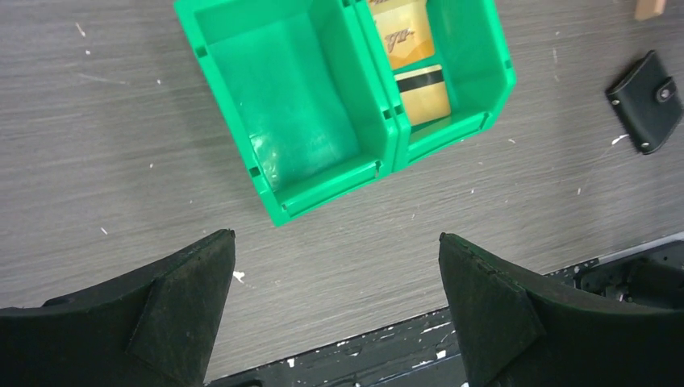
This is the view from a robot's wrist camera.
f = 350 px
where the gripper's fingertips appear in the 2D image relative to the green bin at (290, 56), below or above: below
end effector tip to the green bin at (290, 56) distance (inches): 9.2
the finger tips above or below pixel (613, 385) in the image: above
